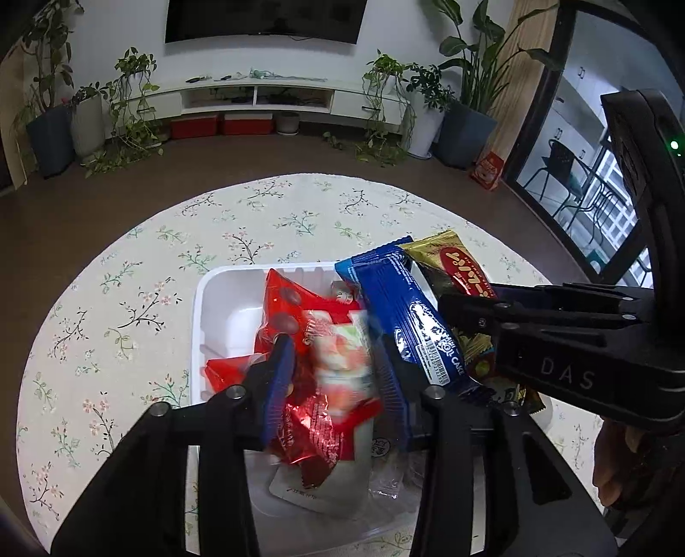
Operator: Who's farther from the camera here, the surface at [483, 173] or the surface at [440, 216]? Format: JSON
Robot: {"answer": "surface at [483, 173]"}
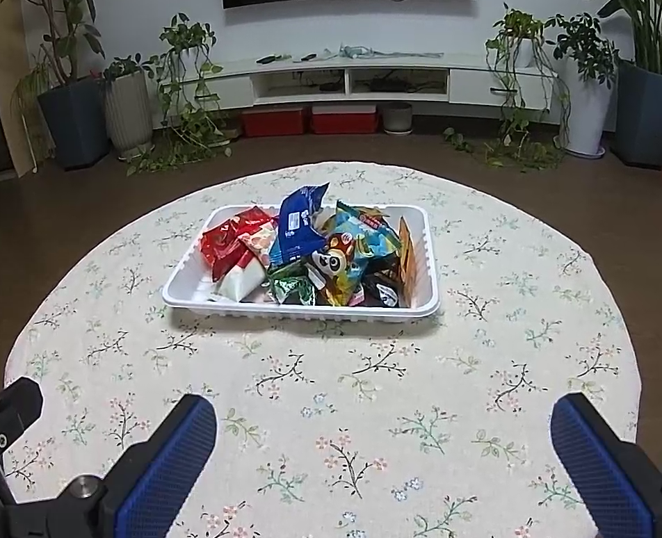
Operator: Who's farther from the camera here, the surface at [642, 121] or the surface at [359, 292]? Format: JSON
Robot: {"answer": "surface at [642, 121]"}
